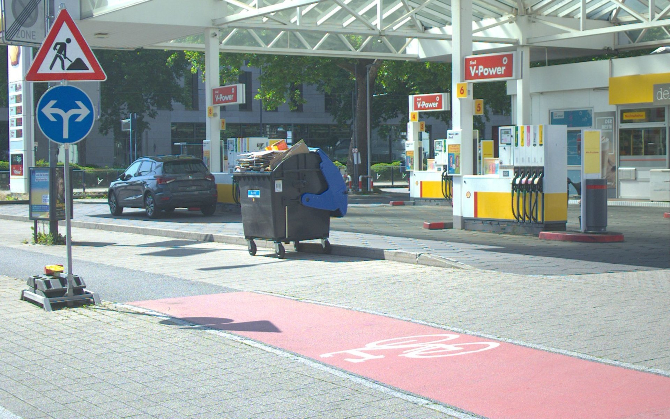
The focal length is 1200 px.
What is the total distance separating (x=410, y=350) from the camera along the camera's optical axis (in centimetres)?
932

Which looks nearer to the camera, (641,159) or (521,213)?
(521,213)

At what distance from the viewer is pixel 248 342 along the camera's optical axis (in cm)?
977

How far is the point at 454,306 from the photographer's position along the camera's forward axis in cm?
1153

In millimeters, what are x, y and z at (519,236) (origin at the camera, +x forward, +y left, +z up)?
(21504, -3358, -554)

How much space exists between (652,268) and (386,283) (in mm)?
3960

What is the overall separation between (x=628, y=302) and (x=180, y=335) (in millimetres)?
4211

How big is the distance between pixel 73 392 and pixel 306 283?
5.66m

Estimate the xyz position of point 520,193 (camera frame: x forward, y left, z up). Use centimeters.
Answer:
(2163, -340, 21)

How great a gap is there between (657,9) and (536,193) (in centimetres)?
1946

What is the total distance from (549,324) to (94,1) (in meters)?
22.3

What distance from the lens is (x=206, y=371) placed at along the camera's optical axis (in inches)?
344

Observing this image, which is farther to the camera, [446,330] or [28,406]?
[446,330]

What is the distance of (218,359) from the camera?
912cm

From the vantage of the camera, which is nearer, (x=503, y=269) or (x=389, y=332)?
(x=389, y=332)

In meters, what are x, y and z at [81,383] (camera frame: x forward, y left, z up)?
(8.48, 1.78, -1.25)

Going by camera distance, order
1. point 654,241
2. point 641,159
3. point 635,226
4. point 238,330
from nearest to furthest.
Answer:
point 238,330 < point 654,241 < point 635,226 < point 641,159

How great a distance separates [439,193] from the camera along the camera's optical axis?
3502 cm

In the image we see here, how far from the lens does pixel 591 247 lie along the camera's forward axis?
746 inches

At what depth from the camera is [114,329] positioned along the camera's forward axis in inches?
428

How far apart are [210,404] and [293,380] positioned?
76cm

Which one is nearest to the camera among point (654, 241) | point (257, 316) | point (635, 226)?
point (257, 316)

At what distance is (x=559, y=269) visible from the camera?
14859 millimetres
